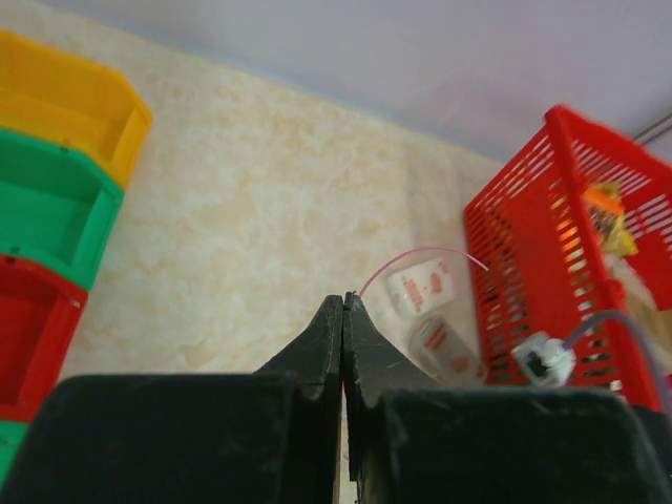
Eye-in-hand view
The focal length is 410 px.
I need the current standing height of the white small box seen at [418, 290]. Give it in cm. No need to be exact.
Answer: 3
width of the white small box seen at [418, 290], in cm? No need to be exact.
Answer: 7
